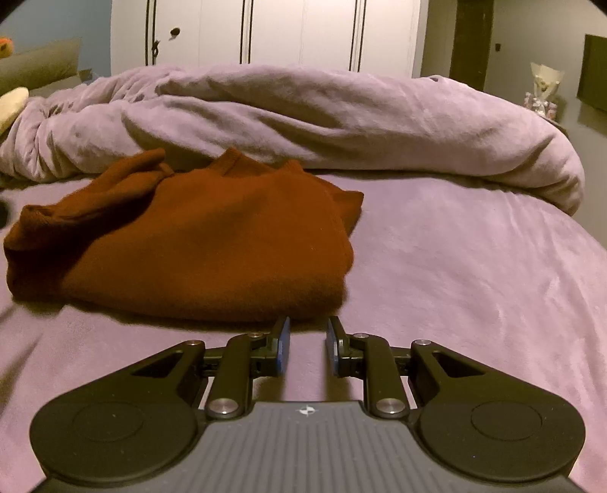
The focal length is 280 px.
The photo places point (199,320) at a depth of 0.17 metres.
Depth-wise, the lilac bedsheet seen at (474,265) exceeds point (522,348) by 0.08 metres.
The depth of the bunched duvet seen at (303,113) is 0.36 metres.
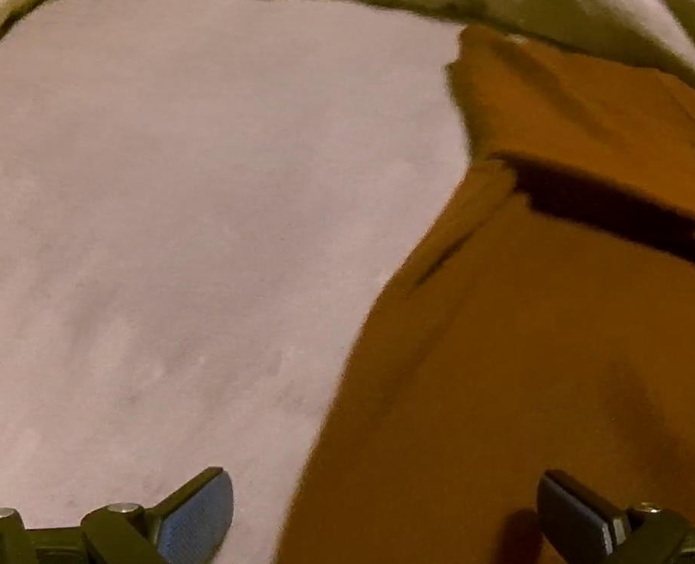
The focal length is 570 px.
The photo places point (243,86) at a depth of 0.35 metres.
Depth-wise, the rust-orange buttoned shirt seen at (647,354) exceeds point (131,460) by 0.03 metres.
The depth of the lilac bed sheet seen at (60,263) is 0.24 metres.
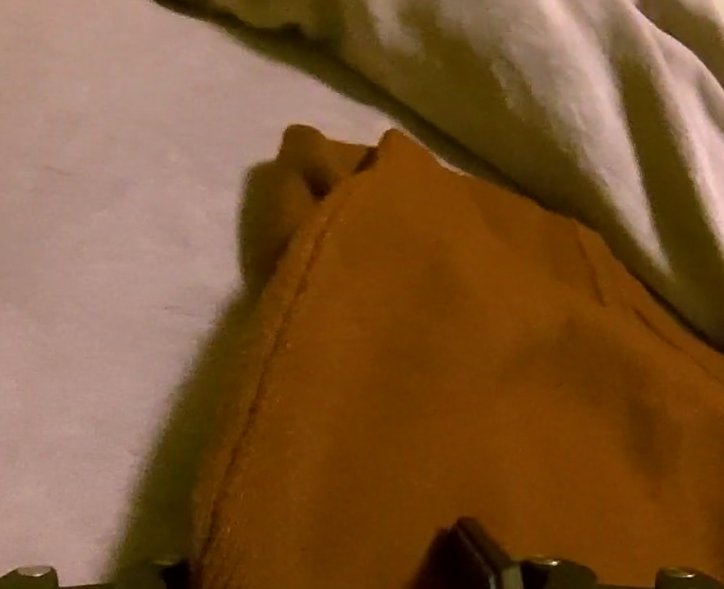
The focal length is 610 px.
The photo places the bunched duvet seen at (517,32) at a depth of 0.28 metres.
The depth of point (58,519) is 0.12 metres.
